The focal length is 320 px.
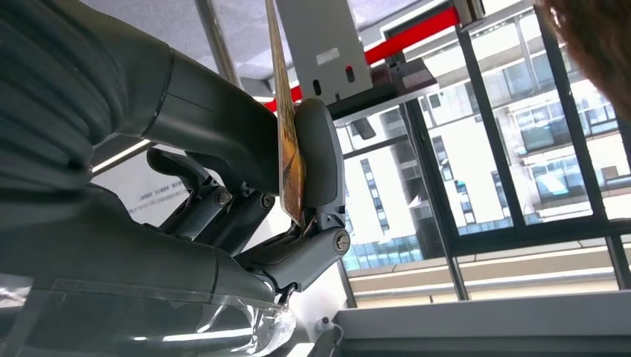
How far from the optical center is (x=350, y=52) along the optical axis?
0.909 m

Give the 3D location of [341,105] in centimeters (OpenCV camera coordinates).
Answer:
(7.5, -21.6, 89.9)

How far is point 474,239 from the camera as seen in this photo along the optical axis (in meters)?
3.043

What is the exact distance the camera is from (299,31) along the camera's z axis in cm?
95.0

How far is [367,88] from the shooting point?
0.895 m

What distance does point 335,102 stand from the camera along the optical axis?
90.7 centimetres

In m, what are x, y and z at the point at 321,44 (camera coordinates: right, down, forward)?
(0.021, -0.405, 0.932)

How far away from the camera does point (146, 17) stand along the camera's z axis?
1.871 metres

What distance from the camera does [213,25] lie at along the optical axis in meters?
1.317

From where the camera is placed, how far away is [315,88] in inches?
37.20

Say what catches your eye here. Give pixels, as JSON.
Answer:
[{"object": "ID card", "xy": [286, 149]}]
